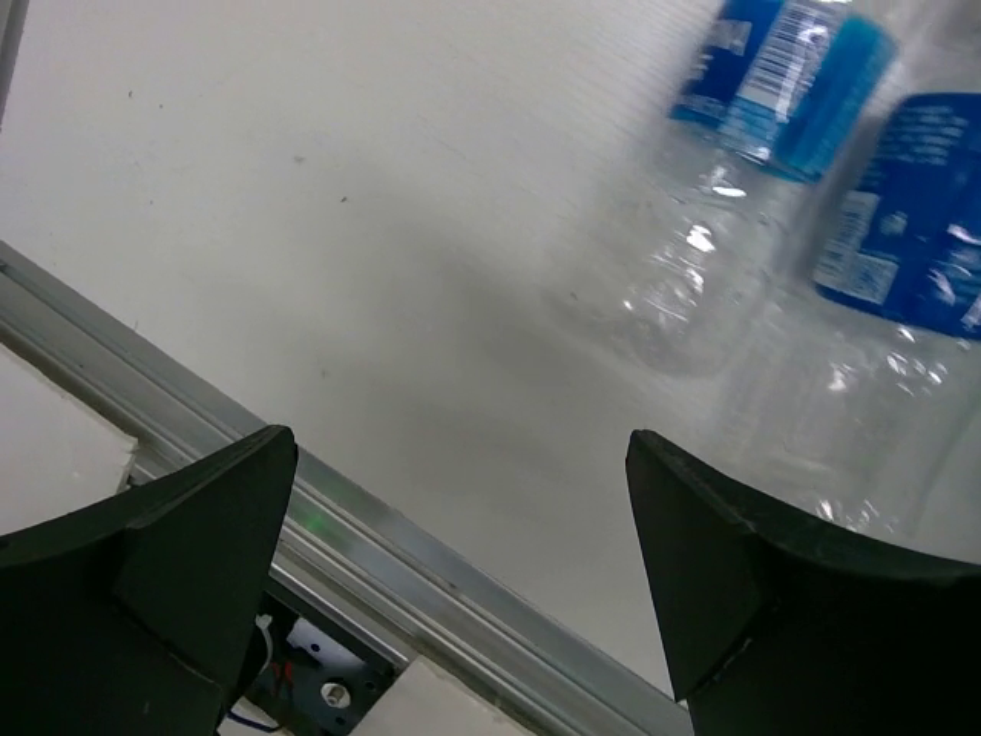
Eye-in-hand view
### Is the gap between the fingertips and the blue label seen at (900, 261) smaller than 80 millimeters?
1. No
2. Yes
1

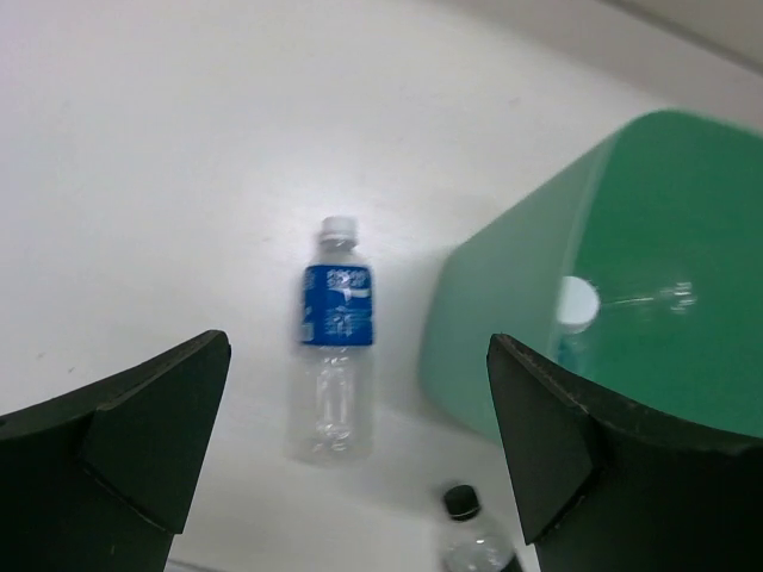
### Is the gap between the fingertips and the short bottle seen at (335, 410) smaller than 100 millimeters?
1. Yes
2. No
2

